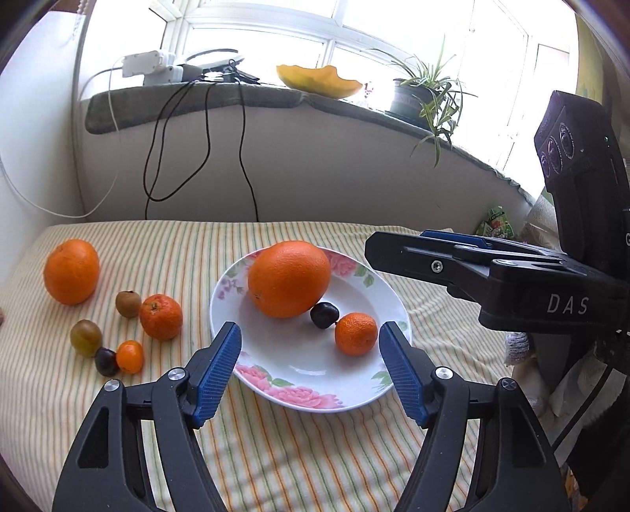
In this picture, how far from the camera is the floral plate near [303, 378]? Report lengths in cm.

About 17.2 cm.

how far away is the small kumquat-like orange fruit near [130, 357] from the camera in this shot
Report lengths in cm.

The depth is 13.8 cm.

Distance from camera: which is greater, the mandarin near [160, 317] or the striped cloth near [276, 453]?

Looks like the mandarin.

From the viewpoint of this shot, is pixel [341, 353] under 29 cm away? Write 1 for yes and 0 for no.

1

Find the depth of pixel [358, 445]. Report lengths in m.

Its depth is about 0.141 m.

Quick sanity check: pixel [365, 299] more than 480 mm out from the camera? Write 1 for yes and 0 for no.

0

